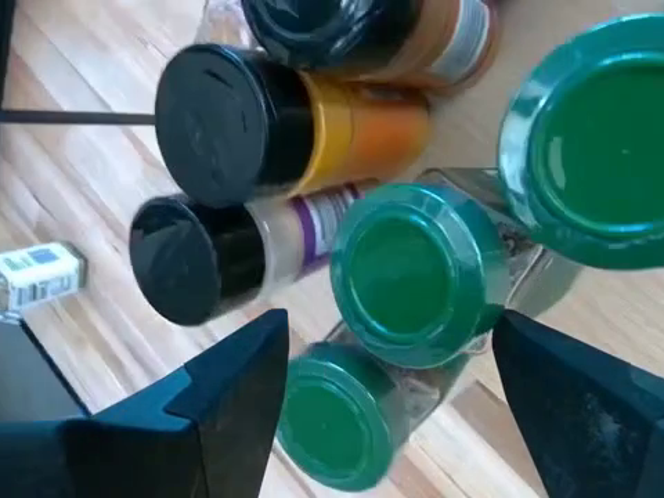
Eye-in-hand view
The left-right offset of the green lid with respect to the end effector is 0.4 cm to the right.
